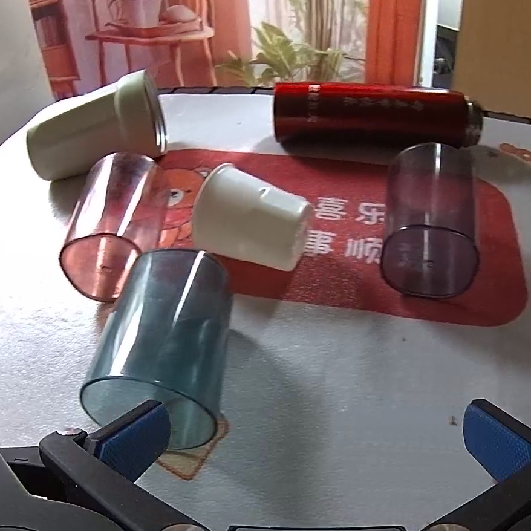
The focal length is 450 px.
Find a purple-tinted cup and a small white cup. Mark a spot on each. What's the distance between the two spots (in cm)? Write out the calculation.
Purple-tinted cup: pixel (430, 254), depth ≈ 26.7 cm
Small white cup: pixel (245, 219), depth ≈ 27.9 cm
Difference across the image ≈ 11.5 cm
Depth difference = 27.9 - 26.7 = 1.2 cm
Total distance = sqrt(difference across the image^2 + depth difference^2) = sqrt(11.5^2 + 1.2^2) = 11.6 cm
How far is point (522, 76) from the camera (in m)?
0.643
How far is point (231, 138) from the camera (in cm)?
44.2
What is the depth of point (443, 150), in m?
0.300
